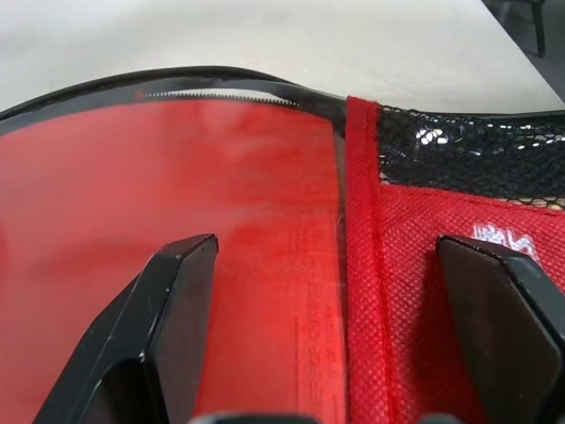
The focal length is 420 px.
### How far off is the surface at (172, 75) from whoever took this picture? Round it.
17 centimetres

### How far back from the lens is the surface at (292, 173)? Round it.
13 centimetres

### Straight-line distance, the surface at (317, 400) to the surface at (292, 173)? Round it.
7 centimetres

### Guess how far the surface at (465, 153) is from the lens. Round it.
12 centimetres

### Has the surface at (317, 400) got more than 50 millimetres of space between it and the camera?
yes

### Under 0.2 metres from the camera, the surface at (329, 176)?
yes

